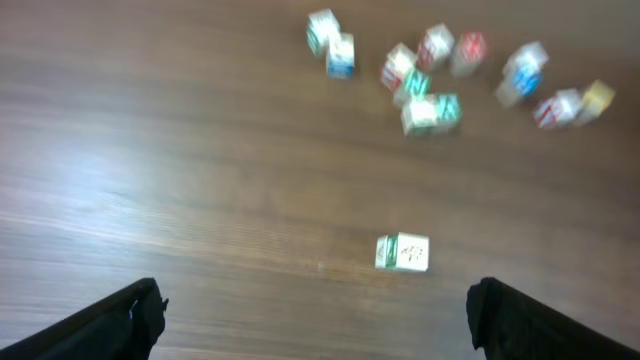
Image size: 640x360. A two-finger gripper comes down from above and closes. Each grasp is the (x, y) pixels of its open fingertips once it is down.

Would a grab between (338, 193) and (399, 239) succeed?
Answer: No

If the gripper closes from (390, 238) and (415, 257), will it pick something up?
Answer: No

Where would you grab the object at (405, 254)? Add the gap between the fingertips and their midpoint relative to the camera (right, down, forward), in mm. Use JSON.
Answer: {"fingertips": [[399, 286], [400, 225]], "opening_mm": 60, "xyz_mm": [80, 75, 327]}

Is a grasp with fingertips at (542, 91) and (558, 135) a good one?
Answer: Yes

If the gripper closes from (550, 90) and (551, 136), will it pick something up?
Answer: Yes

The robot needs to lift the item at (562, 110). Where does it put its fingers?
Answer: [[540, 96], [567, 131]]

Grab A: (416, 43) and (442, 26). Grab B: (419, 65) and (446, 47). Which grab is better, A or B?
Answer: B

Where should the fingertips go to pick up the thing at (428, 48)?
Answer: [[413, 40], [450, 66]]

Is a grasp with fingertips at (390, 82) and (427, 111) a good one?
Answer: No

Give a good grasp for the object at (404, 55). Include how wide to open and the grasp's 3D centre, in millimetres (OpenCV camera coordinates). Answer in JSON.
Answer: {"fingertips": [[389, 102], [429, 92]], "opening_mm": 59, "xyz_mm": [113, -106, 411]}

